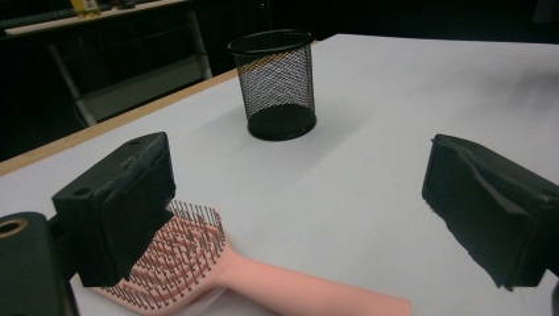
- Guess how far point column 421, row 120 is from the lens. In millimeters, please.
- 318 millimeters from the camera.
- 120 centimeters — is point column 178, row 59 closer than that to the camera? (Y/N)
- N
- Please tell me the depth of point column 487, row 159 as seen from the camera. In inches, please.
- Somewhere near 2.9 inches.
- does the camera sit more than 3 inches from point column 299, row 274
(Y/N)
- Y
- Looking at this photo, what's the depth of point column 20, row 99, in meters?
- About 1.309 meters from the camera.
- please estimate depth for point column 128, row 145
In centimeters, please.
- I'd say 8.3 centimeters.
